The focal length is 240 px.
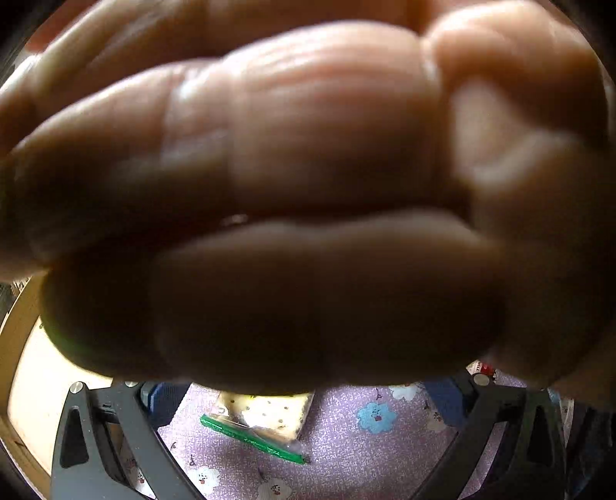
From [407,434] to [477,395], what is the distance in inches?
2.95

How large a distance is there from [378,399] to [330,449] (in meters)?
0.043

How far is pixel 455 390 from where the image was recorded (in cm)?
6.1

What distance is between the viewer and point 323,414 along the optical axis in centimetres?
11.7

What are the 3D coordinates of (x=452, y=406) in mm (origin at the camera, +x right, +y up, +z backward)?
(52, -53, -61)

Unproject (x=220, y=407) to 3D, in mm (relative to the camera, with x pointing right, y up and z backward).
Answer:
(-47, -81, -104)

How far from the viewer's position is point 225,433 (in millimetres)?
101

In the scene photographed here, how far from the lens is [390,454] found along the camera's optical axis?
0.094 metres

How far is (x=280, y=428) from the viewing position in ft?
0.318

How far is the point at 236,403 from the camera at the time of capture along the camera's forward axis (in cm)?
10.5

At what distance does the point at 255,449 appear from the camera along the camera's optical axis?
0.324ft

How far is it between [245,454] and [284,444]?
0.028 meters

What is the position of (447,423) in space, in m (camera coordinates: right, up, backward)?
(0.052, -0.061, -0.061)

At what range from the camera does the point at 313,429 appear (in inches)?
4.32

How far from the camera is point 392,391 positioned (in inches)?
4.94
